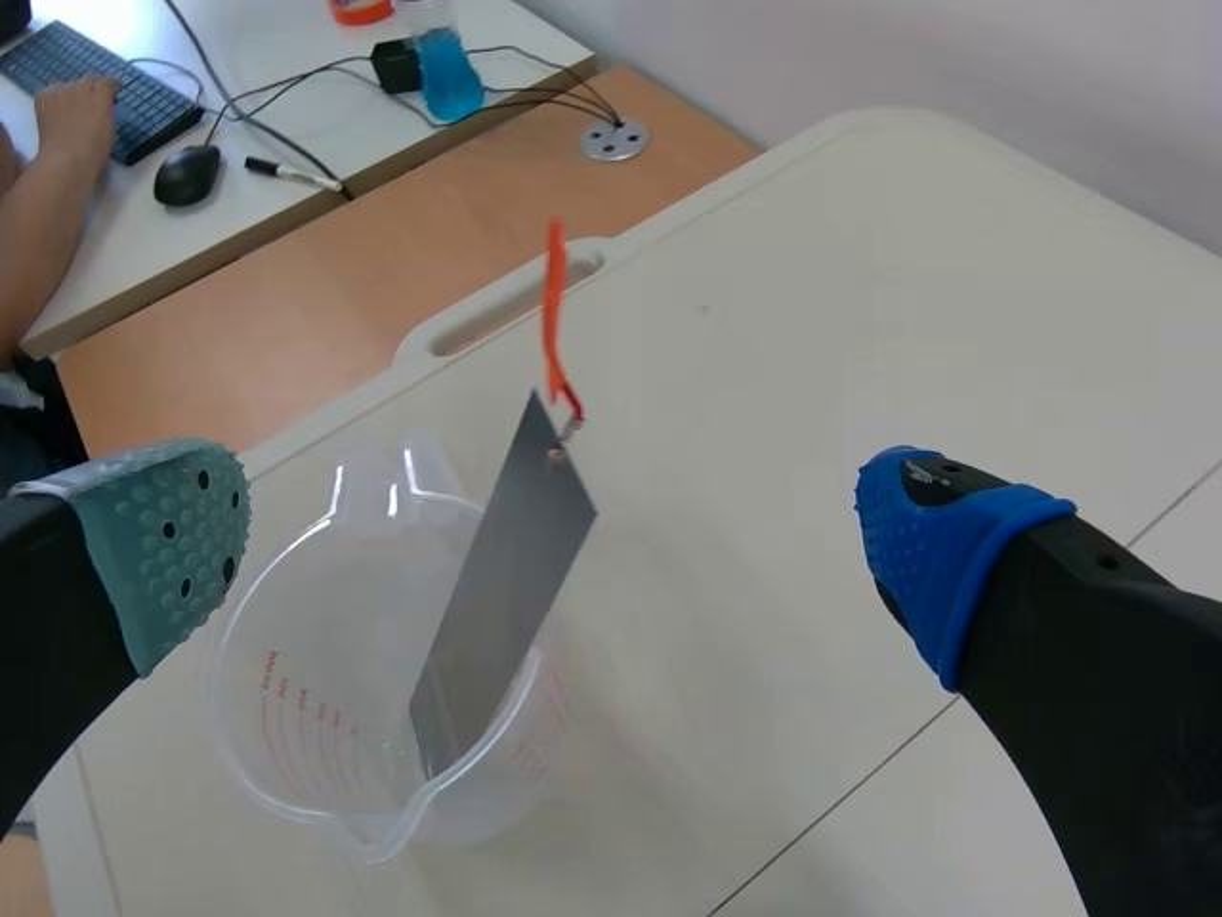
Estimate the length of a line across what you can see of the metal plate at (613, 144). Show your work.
True size: about 7.4 cm
Edge pixels: (581, 143), (647, 138)
Size in pixels = sqrt((647 - 581)^2 + (143 - 138)^2) = 66 px
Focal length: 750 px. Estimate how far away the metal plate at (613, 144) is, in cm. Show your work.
Depth = focal length * true size / size in pixels = 750 * 7.4 / 66 = 84.1 cm
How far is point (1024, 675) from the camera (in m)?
0.08
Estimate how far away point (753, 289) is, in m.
0.38
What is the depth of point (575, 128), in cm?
84.0
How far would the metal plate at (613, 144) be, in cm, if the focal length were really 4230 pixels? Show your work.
Depth = focal length * true size / size in pixels = 4230 * 7.4 / 66 = 474.3 cm
